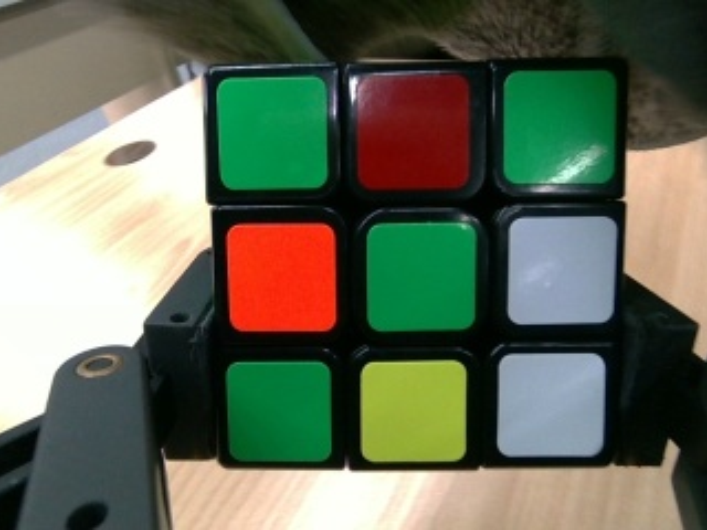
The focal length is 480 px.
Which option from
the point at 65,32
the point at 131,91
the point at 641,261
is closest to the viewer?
the point at 641,261

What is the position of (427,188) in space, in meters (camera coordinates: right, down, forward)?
(0.011, -0.012, 0.073)

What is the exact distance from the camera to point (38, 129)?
4.772ft

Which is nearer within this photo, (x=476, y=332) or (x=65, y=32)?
(x=476, y=332)

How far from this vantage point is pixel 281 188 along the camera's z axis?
0.243 feet

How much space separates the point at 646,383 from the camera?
0.245ft

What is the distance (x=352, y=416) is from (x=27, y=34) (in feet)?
5.729

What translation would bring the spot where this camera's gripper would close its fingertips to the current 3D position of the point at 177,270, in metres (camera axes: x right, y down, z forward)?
(-0.116, 0.002, 0.182)

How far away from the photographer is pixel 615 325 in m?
0.076

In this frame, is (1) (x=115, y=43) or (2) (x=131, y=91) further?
(2) (x=131, y=91)

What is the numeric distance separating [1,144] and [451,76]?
5.600ft

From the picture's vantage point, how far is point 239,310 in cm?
7.6

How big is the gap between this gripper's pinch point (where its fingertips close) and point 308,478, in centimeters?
10.9

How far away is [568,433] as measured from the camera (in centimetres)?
7.7

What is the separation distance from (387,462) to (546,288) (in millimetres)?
38

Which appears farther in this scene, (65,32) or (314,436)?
(65,32)

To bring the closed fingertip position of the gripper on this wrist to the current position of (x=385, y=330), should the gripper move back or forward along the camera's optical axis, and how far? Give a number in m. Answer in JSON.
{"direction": "back", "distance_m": 0.036}

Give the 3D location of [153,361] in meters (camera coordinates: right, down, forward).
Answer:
(-0.032, 0.015, 0.075)

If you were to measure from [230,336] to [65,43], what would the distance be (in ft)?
5.852

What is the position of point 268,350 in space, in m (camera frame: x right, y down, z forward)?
(-0.014, 0.014, 0.077)

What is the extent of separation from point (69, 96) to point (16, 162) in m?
0.268

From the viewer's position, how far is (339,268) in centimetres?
7.5

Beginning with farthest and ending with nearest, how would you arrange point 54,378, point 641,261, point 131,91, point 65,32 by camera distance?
point 131,91 → point 65,32 → point 641,261 → point 54,378

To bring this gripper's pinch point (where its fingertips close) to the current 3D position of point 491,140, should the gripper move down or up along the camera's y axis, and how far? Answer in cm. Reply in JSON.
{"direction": "up", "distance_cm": 2.1}

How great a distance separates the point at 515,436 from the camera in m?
0.077

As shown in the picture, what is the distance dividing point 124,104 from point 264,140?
2155mm

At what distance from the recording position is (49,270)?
313 millimetres
